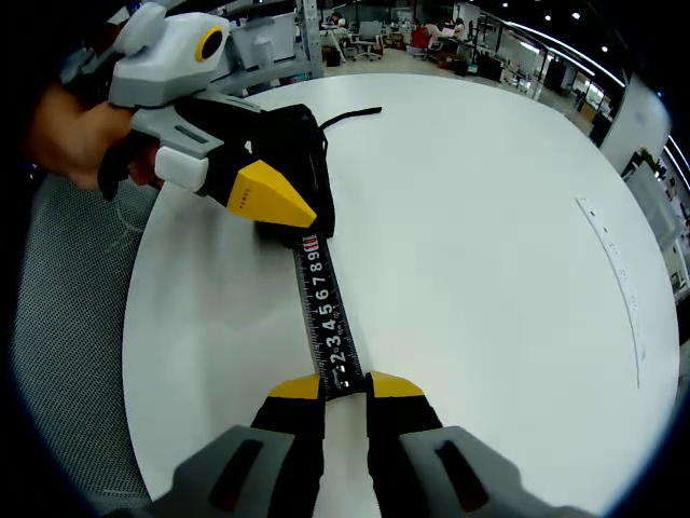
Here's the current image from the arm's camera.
**Question:** How far away from the viewer does the blade sit?
Options: 0.235 m | 0.066 m | 0.124 m | 0.446 m
**Answer:** 0.124 m

**Question:** Would the blade make it through a 0.04 m-wide passage?
Options: Yes | No
**Answer:** Yes

